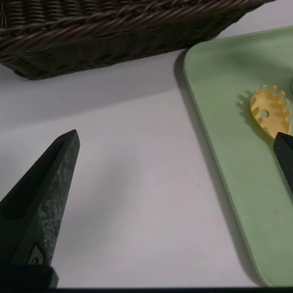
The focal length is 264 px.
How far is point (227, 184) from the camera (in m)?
0.249
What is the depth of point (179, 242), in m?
0.238
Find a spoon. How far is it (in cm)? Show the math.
Pixel: (270, 112)
Edge pixels: (251, 116), (288, 107)
Size in pixels = √((288 - 251)² + (116 - 107)²) = 38 px
Actual size ≈ 4.1 cm
Depth = focal length × actual size / size in pixels = 264 × 4.1 / 38 = 28.5 cm
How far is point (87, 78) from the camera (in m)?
0.287
